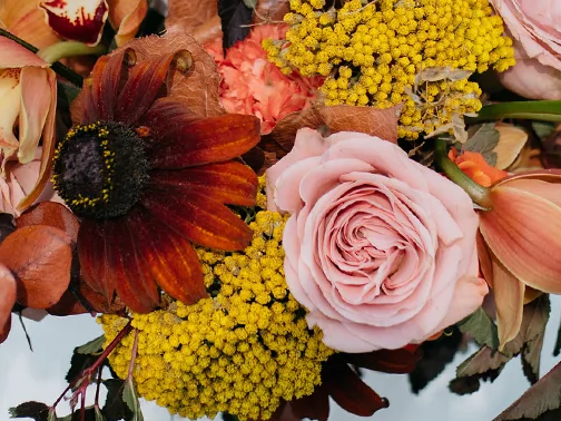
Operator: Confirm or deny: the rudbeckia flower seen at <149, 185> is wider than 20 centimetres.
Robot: Nope
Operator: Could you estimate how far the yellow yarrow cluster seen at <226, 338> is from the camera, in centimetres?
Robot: About 76.7 centimetres
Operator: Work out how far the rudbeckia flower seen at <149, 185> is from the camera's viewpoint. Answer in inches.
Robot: About 29.9 inches
